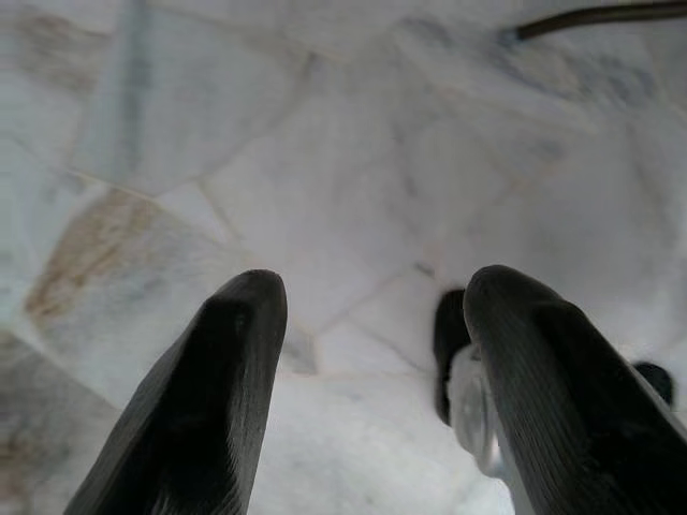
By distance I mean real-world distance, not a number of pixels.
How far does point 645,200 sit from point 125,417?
751 mm

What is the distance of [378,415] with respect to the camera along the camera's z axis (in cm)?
66.9

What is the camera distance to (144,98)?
2.711ft

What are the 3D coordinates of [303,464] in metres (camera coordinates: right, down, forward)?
(-0.070, 0.326, 0.680)

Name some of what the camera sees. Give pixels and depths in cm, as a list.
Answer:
- marble floor [322, 161]: 69.6 cm

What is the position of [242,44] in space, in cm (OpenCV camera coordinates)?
(-19.6, -39.2, 80.3)

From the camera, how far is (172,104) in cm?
80.9

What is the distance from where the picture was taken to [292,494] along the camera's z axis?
0.681 metres

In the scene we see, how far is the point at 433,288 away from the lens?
0.667 meters

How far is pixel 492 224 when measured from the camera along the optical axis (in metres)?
0.660

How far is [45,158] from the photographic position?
0.829 meters

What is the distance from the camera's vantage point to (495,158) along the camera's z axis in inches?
26.13

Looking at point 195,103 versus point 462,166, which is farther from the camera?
point 195,103

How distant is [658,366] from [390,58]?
0.612 m

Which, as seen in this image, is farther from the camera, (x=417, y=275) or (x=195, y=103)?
(x=195, y=103)

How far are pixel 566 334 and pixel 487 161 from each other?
2.111 ft

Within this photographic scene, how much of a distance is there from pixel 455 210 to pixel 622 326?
294mm

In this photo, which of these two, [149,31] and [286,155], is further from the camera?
[149,31]
